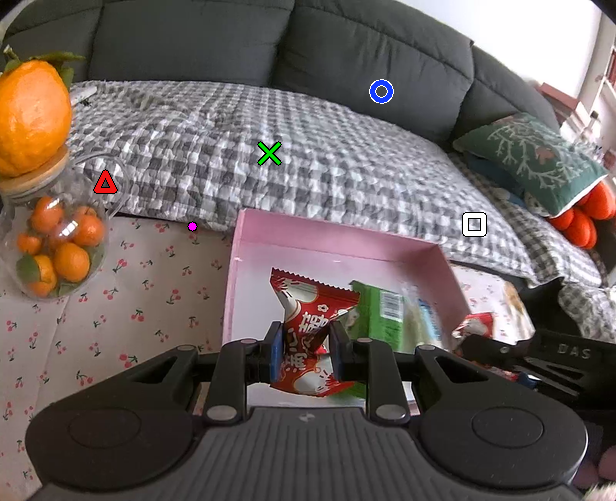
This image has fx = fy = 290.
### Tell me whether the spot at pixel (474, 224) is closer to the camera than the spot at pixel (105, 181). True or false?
False

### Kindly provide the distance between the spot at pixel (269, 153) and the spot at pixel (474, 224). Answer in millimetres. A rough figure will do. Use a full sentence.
From the spot at pixel (269, 153) to the spot at pixel (474, 224) it is 341 mm.

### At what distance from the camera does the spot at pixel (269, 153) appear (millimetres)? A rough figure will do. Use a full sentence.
Measured from the camera, the spot at pixel (269, 153) is 341 mm away.

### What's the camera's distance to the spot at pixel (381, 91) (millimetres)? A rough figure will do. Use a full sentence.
The depth of the spot at pixel (381, 91) is 649 mm.

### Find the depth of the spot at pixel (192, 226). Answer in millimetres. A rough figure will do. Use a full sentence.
Relative to the camera, the spot at pixel (192, 226) sits at a depth of 309 mm.

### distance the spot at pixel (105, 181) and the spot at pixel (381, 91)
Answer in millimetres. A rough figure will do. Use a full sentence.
The spot at pixel (105, 181) and the spot at pixel (381, 91) sit about 682 mm from each other.

